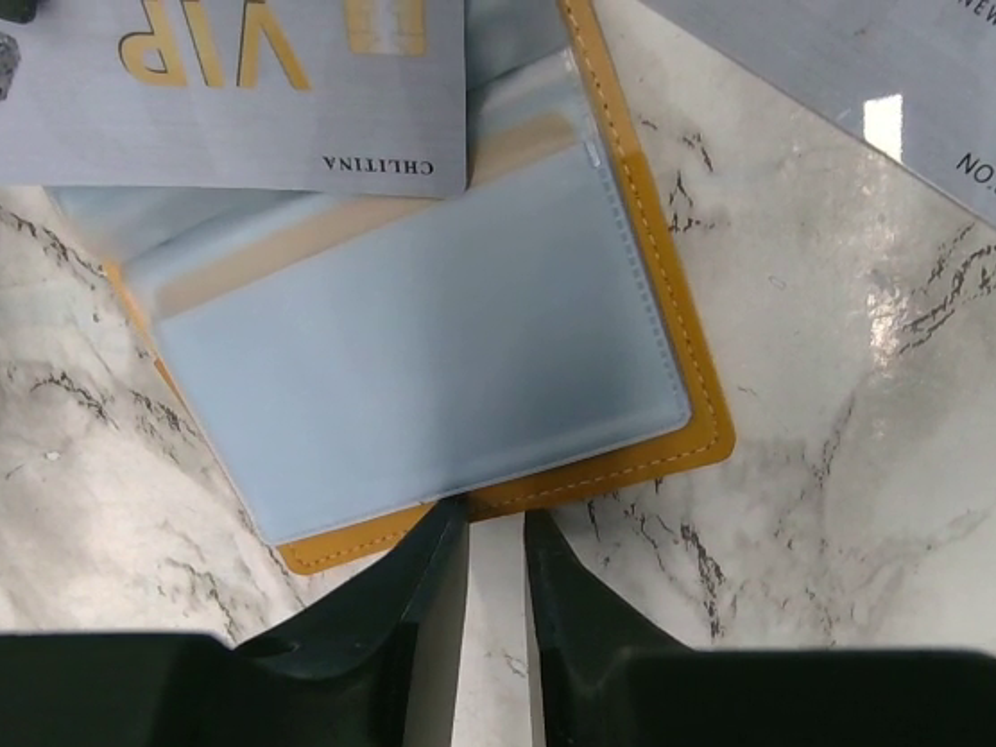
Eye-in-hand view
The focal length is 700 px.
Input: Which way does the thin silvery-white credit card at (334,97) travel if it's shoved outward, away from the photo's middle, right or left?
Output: Left
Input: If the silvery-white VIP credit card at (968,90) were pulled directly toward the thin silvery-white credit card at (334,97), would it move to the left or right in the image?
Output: Left
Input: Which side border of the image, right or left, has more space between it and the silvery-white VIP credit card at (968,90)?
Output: Left
